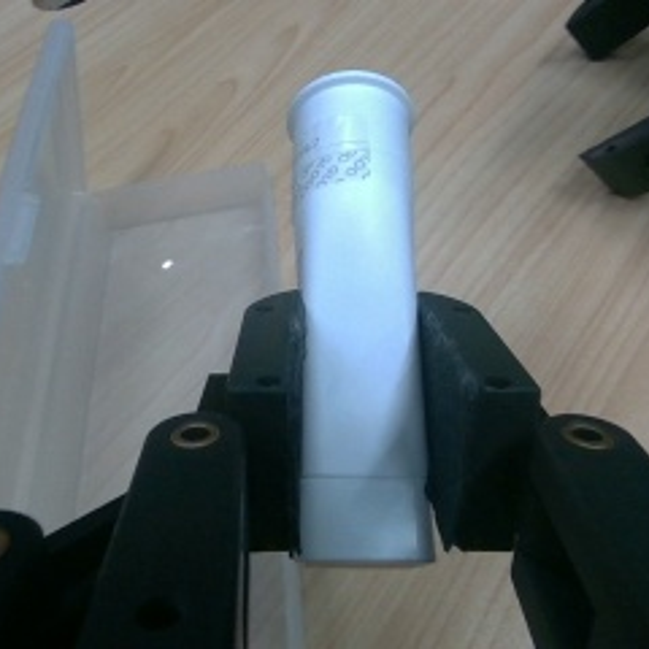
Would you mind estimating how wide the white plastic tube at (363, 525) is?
About 1.8 cm, judging by the image.

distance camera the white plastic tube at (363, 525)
About 8.7 cm from the camera.

